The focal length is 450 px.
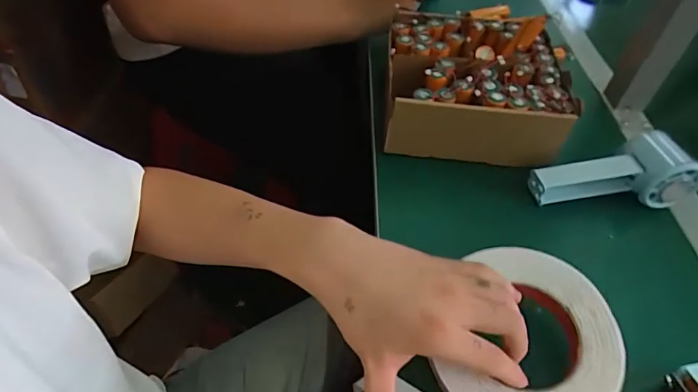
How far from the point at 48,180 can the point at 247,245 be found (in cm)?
13.9

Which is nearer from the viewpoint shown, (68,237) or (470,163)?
(68,237)

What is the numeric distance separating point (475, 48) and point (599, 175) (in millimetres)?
199

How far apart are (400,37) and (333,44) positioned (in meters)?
0.120

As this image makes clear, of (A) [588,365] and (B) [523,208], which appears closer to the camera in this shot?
(A) [588,365]

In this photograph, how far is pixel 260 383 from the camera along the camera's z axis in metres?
0.511

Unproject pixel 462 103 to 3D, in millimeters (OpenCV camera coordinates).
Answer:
(112, -92, 448)

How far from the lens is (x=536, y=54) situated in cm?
50.0

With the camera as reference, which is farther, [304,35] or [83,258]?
[304,35]

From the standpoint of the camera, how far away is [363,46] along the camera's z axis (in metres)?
0.590

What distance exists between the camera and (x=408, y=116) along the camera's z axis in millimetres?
449

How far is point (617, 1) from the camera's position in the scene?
88.2cm

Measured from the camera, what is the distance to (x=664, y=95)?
117.9cm

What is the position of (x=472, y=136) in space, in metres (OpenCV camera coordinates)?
(0.127, -0.061, 0.466)

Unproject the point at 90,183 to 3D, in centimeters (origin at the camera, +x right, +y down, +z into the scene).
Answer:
(-19.4, -1.0, 33.0)

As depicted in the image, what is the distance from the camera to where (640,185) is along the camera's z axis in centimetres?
44.8

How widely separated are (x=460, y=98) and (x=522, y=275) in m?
0.187

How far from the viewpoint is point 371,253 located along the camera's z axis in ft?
1.025

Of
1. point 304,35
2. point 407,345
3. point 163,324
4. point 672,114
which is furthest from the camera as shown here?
point 672,114

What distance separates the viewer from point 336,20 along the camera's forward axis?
2.027 ft

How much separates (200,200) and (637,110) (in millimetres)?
521

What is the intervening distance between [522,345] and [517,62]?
12.62 inches

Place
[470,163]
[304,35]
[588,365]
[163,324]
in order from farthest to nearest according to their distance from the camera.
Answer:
[163,324], [304,35], [470,163], [588,365]
